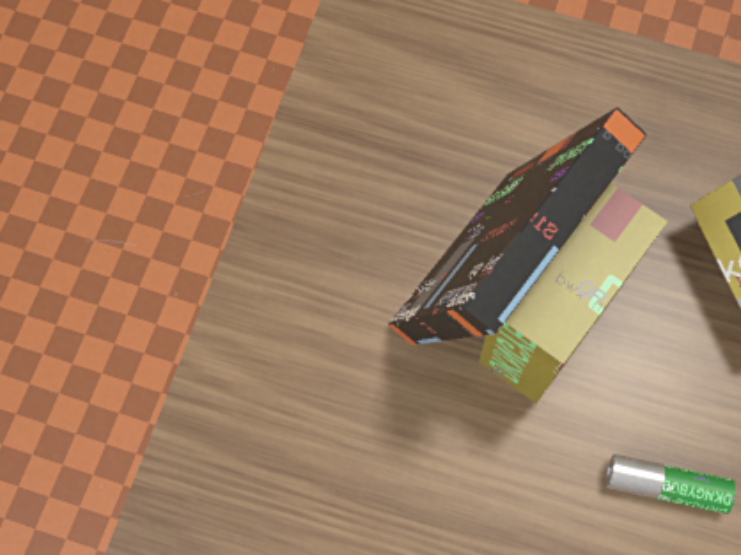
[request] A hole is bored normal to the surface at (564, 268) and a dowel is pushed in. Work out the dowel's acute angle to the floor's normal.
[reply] Around 0 degrees
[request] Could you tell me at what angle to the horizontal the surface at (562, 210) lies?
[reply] Around 18 degrees
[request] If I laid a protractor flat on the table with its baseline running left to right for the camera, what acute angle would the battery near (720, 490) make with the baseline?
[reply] Around 13 degrees
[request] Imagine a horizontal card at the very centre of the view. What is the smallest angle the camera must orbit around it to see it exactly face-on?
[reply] Around 18 degrees
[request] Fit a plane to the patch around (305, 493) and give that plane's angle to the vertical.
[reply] Around 90 degrees
